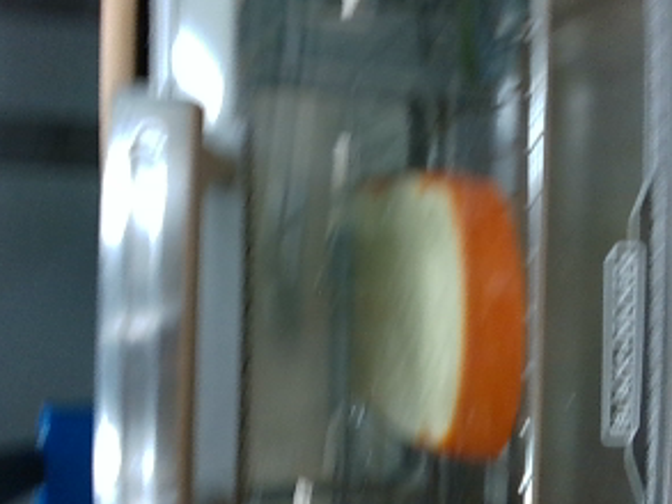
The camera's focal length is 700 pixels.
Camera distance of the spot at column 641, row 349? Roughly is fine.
Maybe 9 inches.

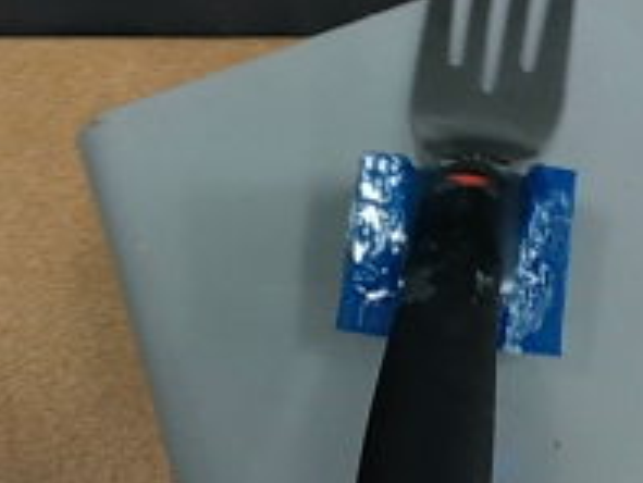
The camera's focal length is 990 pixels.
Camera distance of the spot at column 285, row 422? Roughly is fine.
Maybe 10 inches.

